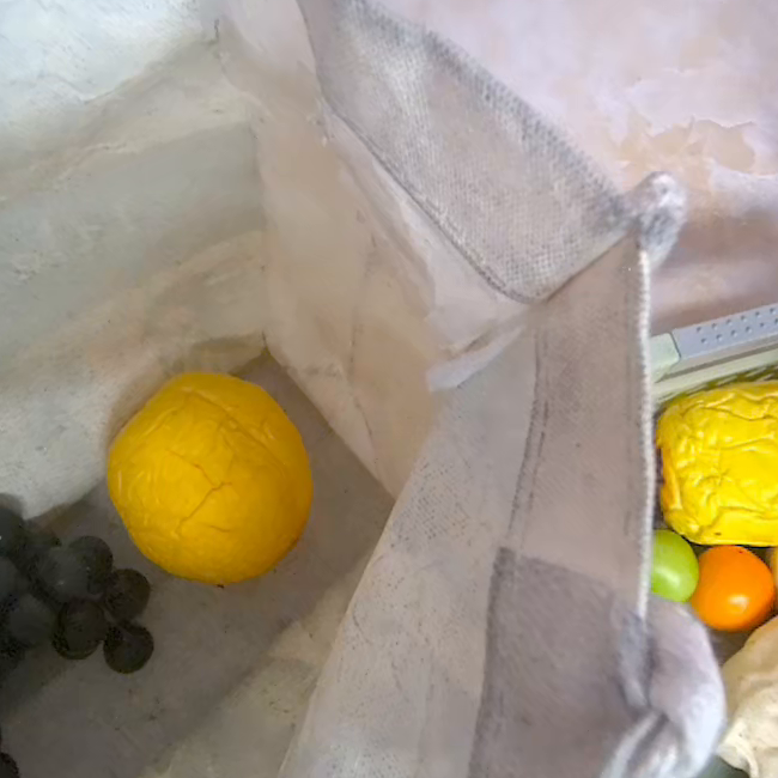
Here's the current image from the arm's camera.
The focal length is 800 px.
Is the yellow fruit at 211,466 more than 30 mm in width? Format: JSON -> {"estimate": true}
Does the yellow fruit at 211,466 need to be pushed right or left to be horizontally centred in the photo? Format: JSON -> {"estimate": "right"}
